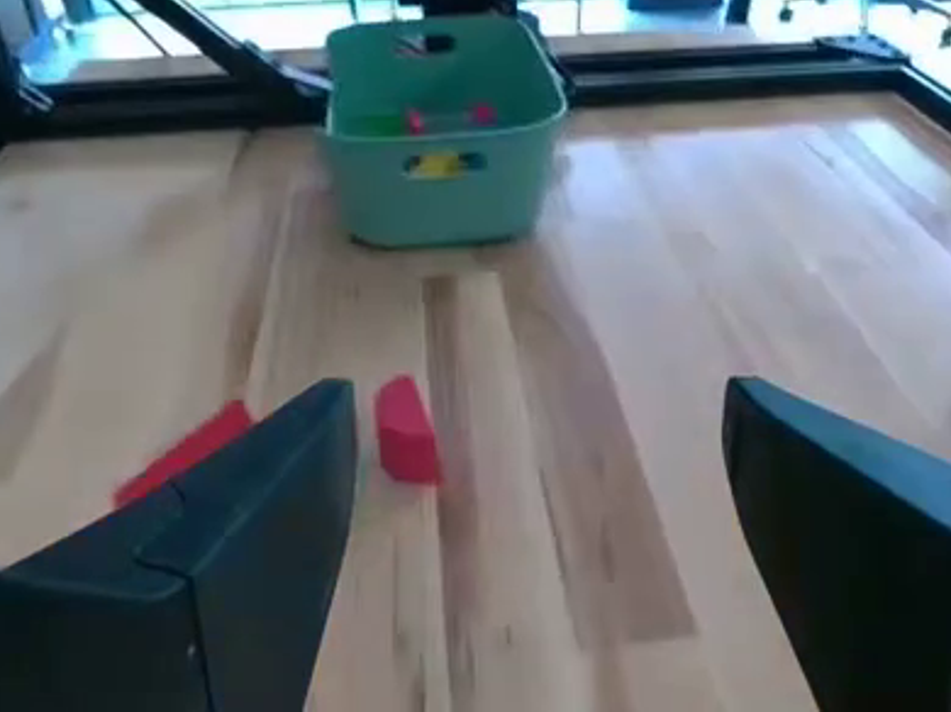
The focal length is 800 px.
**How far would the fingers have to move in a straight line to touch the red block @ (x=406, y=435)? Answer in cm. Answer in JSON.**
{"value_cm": 21.8}

